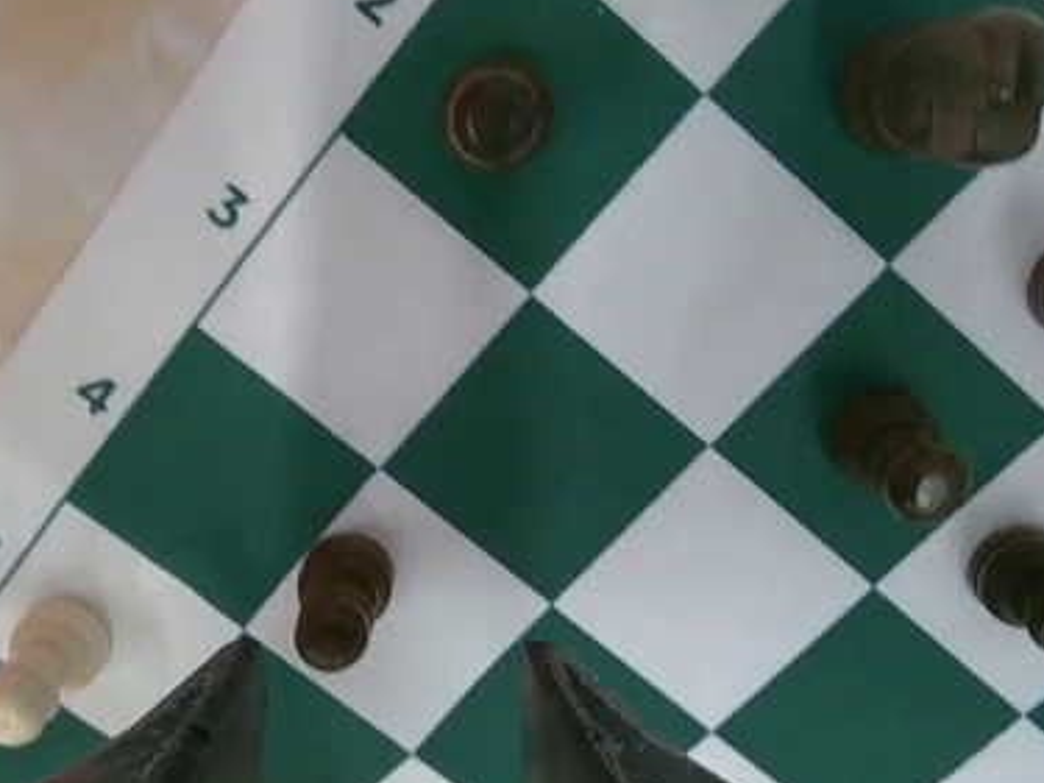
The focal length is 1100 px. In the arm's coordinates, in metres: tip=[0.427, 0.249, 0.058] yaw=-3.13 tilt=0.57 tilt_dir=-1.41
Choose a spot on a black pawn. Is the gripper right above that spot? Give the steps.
Black pawn: at (343, 597)
Where the gripper would land: (416, 570)
Error right in the picture ≈ -0.010 m
Error up in the picture ≈ 0.003 m
Picture right, in the arm's axes = (cos(yaw), sin(yaw)) = (cos(-3.13), sin(-3.13)) = (-1.000, -0.012)
Picture up, in the arm's axes = (-sin(yaw), cos(yaw)) = (0.012, -1.000)
Move = error right × picture right + error up × picture up = -0.010 × (-1.000, -0.012) + 0.003 × (0.012, -1.000) = (0.010, -0.003) m
Goal = tip + move = (0.427, 0.249) + (0.010, -0.003) = (0.437, 0.246) m
Length of the move = √(0.010² + (-0.003)²) = 0.010 m
Lined up (within 0.02 m)? 0.010 < 0.02, so yes
